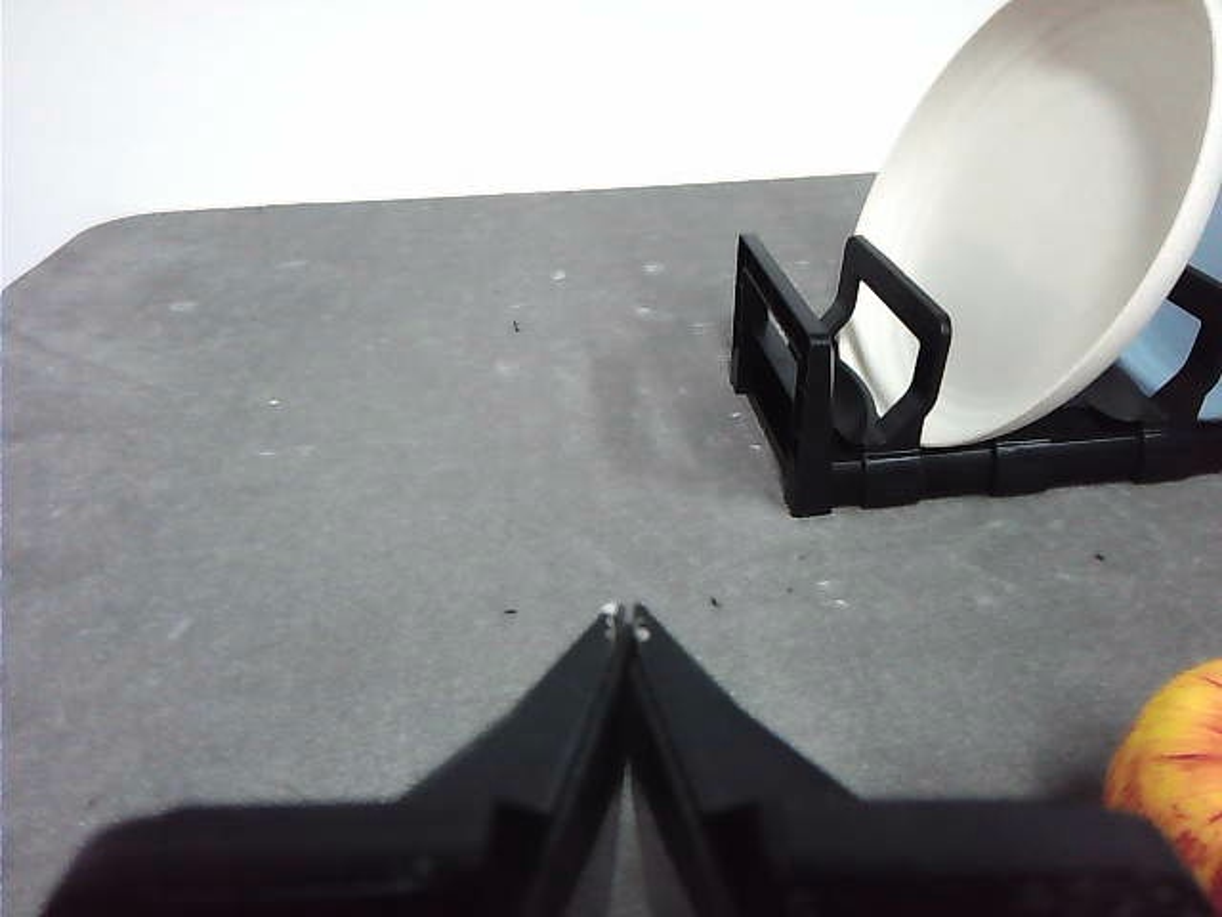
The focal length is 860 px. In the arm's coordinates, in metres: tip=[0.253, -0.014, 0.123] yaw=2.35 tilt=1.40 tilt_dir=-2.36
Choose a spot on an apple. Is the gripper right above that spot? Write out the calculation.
Apple: pixel (1165, 774)
Going straight down, the gripper lands: below the image
Gap right in the image ≈ 0.112 m
Gap up in the image ≈ 0.023 m
Image right, in the arm's axes = (cos(yaw), sin(yaw)) = (cos(2.35), sin(2.35)) = (-0.703, 0.711)
Image up, in the arm's axes = (-sin(yaw), cos(yaw)) = (-0.711, -0.703)
Move = gap right × image right + gap up × image up = 0.112 × (-0.703, 0.711) + 0.023 × (-0.711, -0.703) = (-0.095, 0.063) m
Target = tip + move = (0.253, -0.014) + (-0.095, 0.063) = (0.158, 0.049) m
Length of the move = √((-0.095)² + 0.063²) = 0.114 m
Lined up (within 0.02 m)? 0.114 ≥ 0.02, so no
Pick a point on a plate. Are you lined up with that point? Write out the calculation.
Plate: pixel (1045, 190)
Going straight down, the gripper lands: below the image
Gap right in the image ≈ 0.176 m
Gap up in the image ≈ 0.271 m
Image right, in the arm's axes = (cos(yaw), sin(yaw)) = (cos(2.35), sin(2.35)) = (-0.703, 0.711)
Image up, in the arm's axes = (-sin(yaw), cos(yaw)) = (-0.711, -0.703)
Move = gap right × image right + gap up × image up = 0.176 × (-0.703, 0.711) + 0.271 × (-0.711, -0.703) = (-0.316, -0.065) m
Target = tip + move = (0.253, -0.014) + (-0.316, -0.065) = (-0.063, -0.079) m
Length of the move = √((-0.316)² + (-0.065)²) = 0.323 m
Lined up (within 0.02 m)? 0.323 ≥ 0.02, so no
